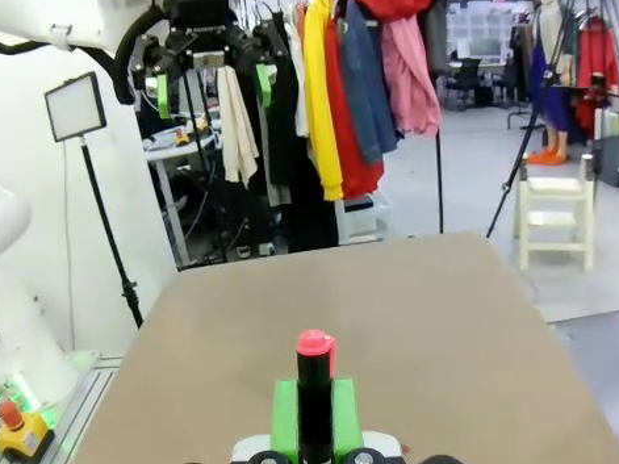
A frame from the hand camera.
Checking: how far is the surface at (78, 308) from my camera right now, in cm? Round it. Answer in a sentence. The surface at (78, 308) is at a depth of 162 cm.
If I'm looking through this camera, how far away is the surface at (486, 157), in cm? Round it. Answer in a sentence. The surface at (486, 157) appears at a camera distance of 454 cm.
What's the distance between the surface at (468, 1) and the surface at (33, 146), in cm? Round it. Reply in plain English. Straight-line distance, the surface at (468, 1) to the surface at (33, 146): 583 cm.
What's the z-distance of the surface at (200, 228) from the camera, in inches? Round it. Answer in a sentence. Along the camera's viewing axis, the surface at (200, 228) is 145 in out.
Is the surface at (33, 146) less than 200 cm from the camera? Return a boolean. true
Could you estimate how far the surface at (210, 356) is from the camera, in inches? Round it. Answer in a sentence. The z-distance from the camera to the surface at (210, 356) is 25 in.
